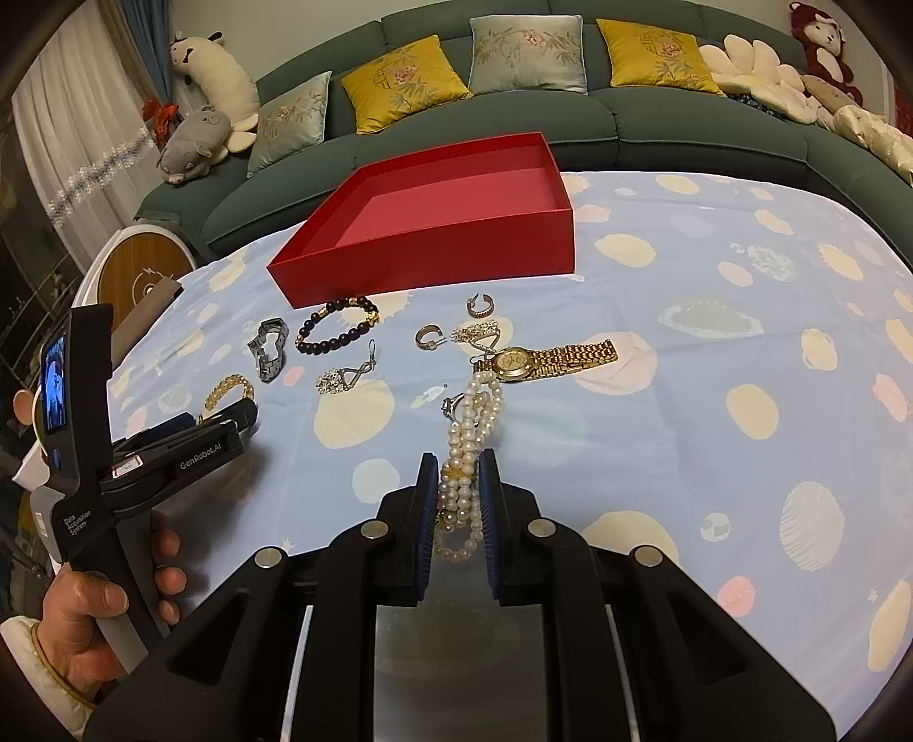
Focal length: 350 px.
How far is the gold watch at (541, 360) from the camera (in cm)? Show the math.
Physical span ≈ 8.1 cm
Endpoints: (473, 369), (616, 352)
Span in pixels = √((616 − 473)² + (369 − 352)²) = 144 px
Depth = focal length × physical span ÷ span in pixels = 350 × 8.1 ÷ 144 = 19.7 cm
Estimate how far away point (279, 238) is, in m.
0.436
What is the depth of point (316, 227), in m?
0.318
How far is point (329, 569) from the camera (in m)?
0.058
